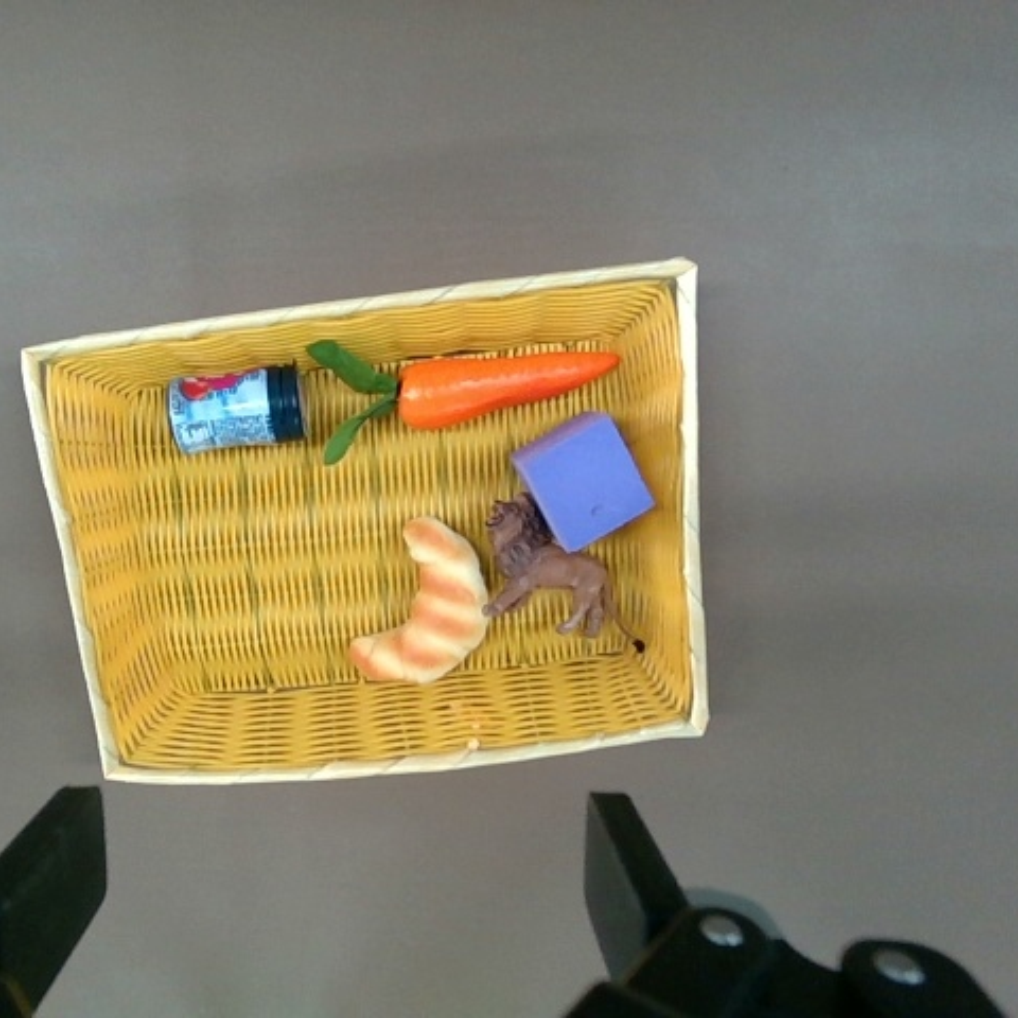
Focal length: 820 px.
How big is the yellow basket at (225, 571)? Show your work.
Actual span ≈ 38.0 cm
Edges: (67, 577), (696, 496)
Span in pixels = √((696 - 67)² + (577 - 496)²) = 634 px
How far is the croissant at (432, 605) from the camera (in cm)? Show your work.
Actual span ≈ 10.3 cm
Edges: (398, 680), (463, 539)
Span in pixels = √((463 - 398)² + (680 - 539)²) = 155 px
Distance = focal length · actual span / span in pixels = 820 · 10.3 / 155 = 54.5 cm
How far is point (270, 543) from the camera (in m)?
0.553
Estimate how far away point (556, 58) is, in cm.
49.7
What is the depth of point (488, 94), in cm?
50.1
